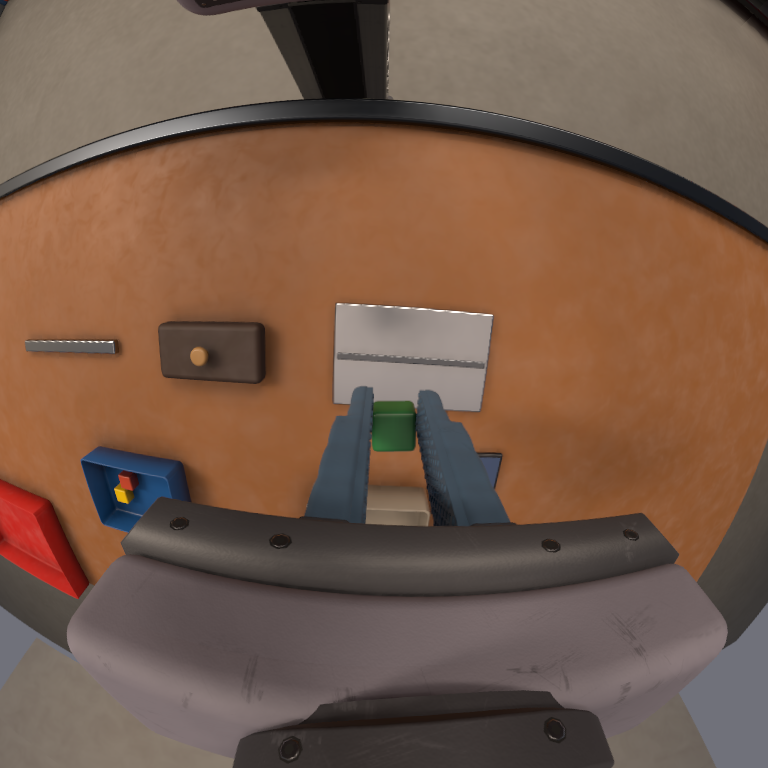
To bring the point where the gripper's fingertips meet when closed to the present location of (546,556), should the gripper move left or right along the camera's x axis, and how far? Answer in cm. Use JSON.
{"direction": "right", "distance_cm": 2.8}

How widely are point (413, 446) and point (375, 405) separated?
33 millimetres

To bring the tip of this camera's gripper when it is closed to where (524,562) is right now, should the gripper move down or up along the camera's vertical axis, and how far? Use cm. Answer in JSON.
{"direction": "down", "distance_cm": 2.3}

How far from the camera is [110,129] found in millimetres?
963

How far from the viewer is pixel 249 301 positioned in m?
0.390

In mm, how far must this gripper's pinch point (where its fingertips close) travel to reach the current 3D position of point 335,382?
216

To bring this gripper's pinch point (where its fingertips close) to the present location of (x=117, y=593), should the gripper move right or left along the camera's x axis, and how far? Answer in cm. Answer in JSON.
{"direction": "left", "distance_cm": 5.4}

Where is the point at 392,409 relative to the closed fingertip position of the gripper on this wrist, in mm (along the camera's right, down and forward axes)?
(-1, 1, 0)

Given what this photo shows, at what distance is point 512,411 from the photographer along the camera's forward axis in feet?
1.414

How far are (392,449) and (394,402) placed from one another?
1.13 inches

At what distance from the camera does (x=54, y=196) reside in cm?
33.1

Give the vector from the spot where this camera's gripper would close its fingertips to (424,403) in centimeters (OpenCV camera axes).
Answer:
(1.4, -0.4, -2.5)

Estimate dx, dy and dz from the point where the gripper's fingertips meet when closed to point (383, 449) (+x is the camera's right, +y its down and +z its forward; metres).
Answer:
(-0.007, 0.025, 0.002)

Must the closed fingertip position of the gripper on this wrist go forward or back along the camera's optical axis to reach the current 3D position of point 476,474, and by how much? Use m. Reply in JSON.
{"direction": "back", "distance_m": 0.090}

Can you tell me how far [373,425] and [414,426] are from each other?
0.077 feet

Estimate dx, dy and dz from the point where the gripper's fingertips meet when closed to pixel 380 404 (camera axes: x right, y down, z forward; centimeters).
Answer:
(-0.8, -0.1, 0.8)

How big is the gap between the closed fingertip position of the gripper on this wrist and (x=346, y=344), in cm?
20.7

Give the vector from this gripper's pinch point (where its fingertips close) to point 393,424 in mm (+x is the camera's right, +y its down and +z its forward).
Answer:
(-1, 9, -3)

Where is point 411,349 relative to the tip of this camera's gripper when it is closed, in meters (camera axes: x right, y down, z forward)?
(0.025, -0.052, 0.194)

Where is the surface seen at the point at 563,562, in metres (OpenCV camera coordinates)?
(0.038, 0.038, 0.063)
